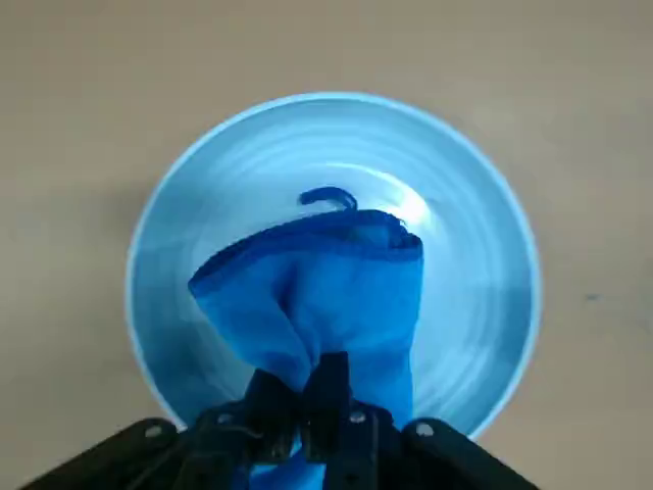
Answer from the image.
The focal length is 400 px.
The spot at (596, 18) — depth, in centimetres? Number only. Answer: 19.4
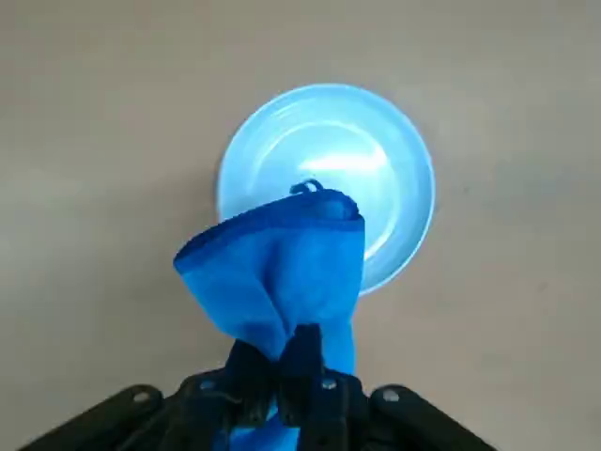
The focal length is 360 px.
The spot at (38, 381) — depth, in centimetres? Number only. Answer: 37.2
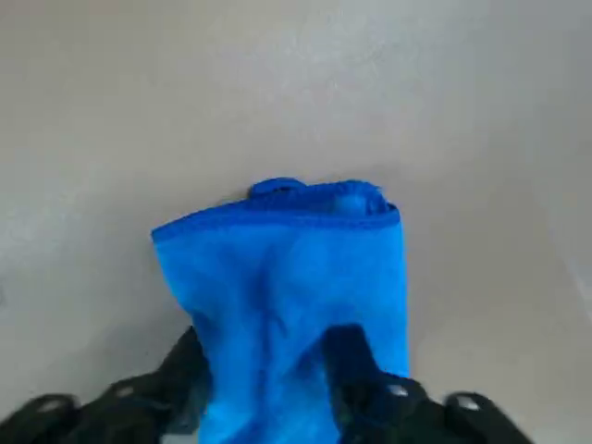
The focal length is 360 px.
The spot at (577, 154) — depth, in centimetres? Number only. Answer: 17.9
